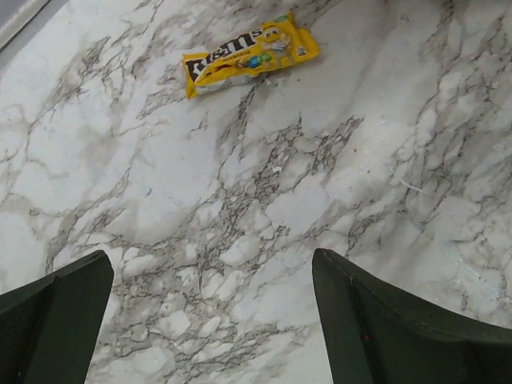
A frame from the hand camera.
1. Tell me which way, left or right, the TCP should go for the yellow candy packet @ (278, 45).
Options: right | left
right
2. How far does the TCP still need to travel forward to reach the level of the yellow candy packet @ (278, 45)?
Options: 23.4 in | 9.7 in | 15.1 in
9.7 in
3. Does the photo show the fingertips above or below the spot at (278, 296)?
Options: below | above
above
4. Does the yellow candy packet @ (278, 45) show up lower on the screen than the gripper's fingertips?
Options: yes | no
no
